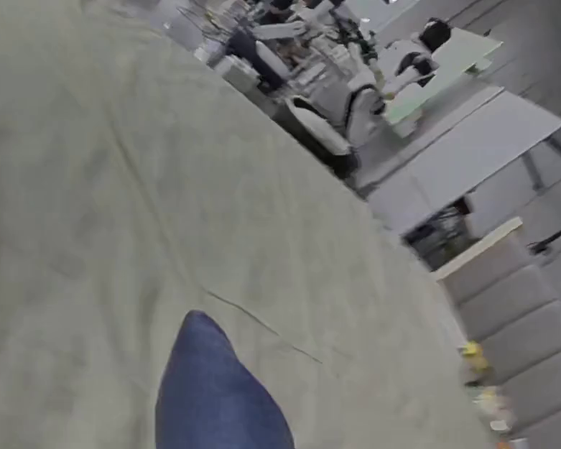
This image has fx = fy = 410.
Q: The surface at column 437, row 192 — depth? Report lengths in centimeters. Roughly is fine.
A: 313 centimeters
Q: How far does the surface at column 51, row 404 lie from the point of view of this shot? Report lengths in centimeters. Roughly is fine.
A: 18 centimeters
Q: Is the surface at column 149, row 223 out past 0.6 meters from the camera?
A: nope
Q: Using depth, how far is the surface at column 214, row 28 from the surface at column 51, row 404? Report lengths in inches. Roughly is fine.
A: 205 inches
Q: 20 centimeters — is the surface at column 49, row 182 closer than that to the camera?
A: nope
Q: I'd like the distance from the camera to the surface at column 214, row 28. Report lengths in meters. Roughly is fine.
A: 4.70 meters
